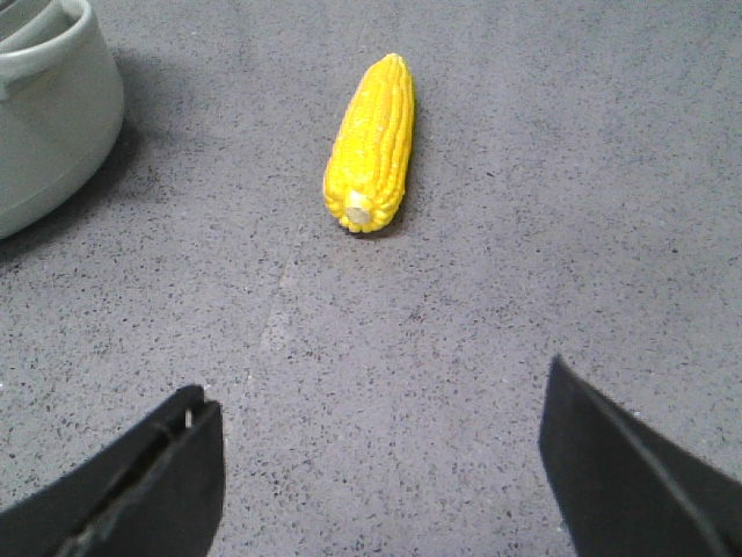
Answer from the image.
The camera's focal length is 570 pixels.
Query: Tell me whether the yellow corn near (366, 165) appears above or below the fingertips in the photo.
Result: above
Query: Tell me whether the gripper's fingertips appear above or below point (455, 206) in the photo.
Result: below
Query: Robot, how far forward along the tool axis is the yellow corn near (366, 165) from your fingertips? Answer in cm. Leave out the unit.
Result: 24.5
